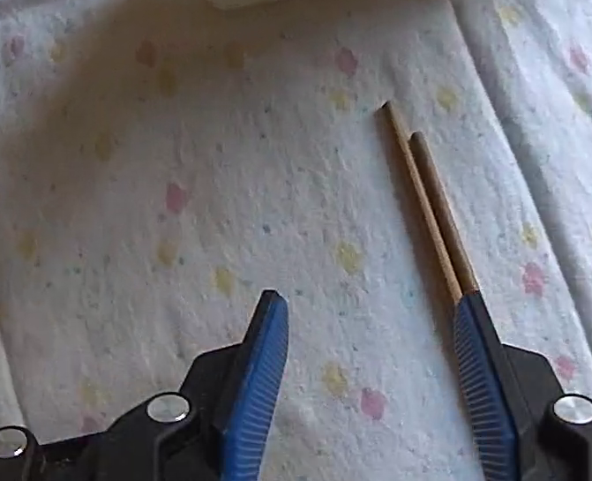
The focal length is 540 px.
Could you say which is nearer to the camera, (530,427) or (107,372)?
(530,427)

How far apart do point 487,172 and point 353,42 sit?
0.061m

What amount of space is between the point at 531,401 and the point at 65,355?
13.7 cm

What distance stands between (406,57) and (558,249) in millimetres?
79

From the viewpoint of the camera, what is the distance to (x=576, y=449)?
0.226 ft

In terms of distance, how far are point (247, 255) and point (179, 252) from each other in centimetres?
2.1

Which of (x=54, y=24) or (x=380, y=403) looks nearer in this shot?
(x=380, y=403)

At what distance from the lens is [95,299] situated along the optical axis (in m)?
0.162

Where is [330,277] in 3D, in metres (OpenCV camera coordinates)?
(0.010, 0.011, 0.159)

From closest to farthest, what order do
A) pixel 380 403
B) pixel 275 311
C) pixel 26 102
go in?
1. pixel 275 311
2. pixel 380 403
3. pixel 26 102

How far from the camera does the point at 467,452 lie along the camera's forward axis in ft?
0.488

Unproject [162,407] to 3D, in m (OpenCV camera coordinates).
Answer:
(-0.022, 0.027, 0.084)

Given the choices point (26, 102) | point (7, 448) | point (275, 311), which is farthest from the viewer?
point (26, 102)

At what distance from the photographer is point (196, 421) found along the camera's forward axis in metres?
0.084

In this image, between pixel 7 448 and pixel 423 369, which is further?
pixel 423 369

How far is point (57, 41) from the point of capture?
17.6 cm

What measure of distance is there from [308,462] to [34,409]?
89mm

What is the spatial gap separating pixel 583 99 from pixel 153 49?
0.149 metres

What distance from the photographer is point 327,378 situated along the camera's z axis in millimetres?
155

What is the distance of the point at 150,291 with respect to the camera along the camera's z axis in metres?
0.162

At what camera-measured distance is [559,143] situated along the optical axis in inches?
6.28

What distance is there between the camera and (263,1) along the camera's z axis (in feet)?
0.558

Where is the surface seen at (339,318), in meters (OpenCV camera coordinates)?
(0.012, 0.023, 0.157)
